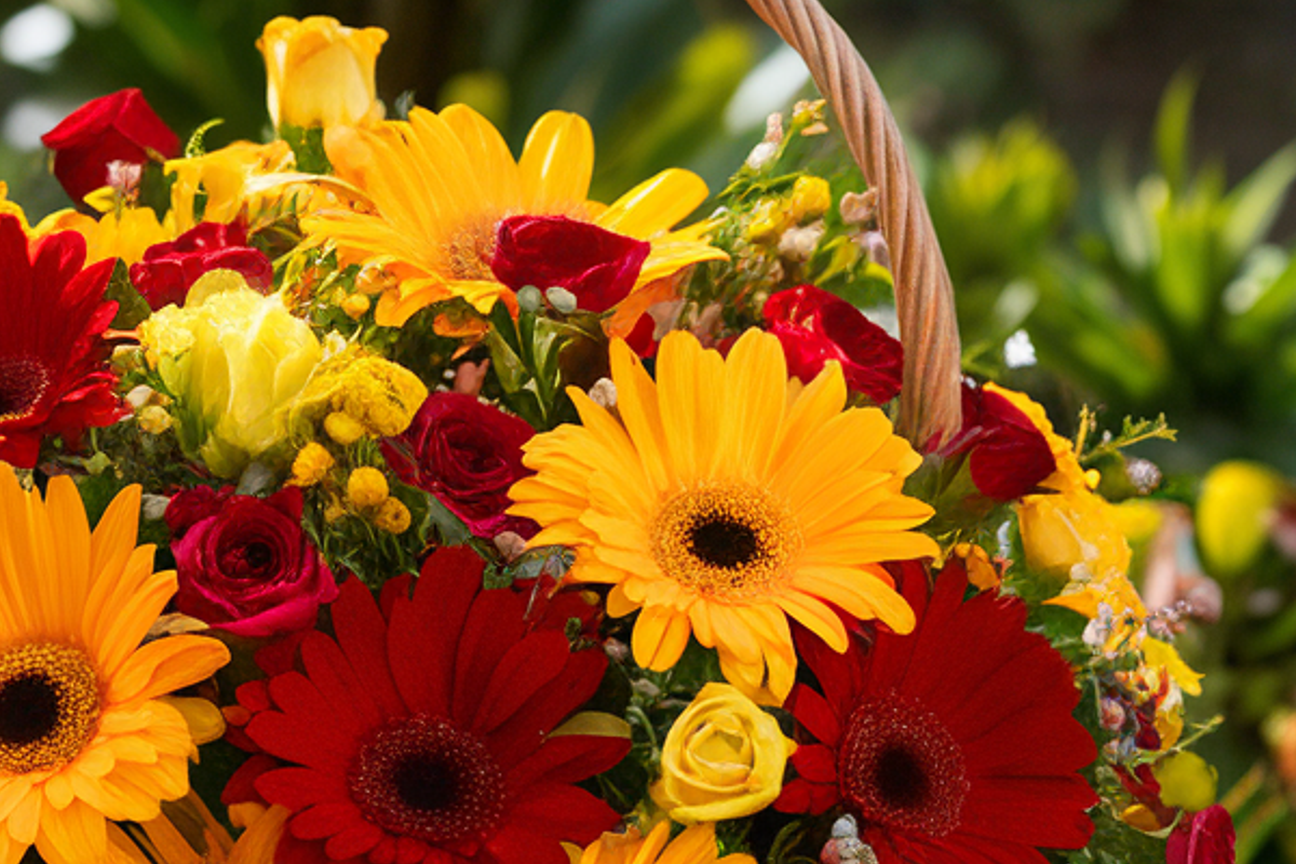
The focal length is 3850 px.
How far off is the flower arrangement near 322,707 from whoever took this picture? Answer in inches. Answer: About 36.3 inches.
